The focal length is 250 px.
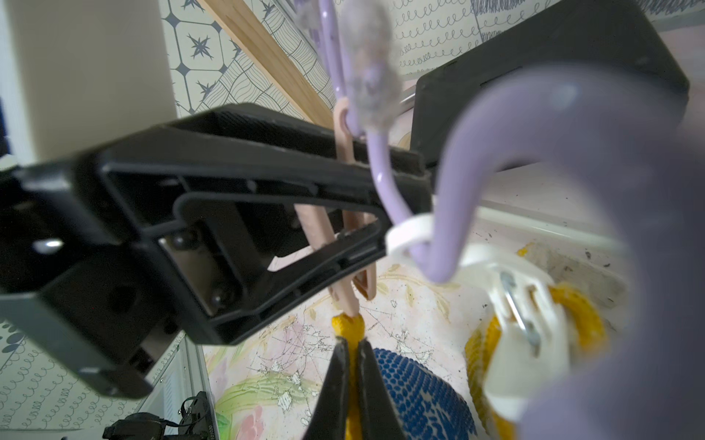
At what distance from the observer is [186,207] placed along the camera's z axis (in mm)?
62

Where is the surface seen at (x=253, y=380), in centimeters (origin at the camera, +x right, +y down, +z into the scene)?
(-15.7, 25.5, 40.6)

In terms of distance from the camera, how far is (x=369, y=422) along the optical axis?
6.0 centimetres

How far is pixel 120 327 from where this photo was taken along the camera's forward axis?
0.066m

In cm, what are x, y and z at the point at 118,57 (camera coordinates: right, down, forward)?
(-7.2, -4.6, 7.6)

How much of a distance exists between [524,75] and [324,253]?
0.318 m

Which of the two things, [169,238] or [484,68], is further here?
[484,68]

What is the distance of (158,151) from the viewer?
0.197ft

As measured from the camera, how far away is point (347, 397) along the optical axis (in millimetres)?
68

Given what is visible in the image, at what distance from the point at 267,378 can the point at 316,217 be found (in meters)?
0.410

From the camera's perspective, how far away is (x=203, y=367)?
1.682 ft

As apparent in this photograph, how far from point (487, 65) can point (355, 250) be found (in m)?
0.347

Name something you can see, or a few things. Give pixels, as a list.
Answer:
- white clip [526, 304]
- blue-dotted glove [412, 384]

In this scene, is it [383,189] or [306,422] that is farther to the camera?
[306,422]

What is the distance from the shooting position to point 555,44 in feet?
0.869

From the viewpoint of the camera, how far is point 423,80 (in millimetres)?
385

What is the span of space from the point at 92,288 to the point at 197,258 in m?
0.023

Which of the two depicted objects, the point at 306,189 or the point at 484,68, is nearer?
the point at 306,189
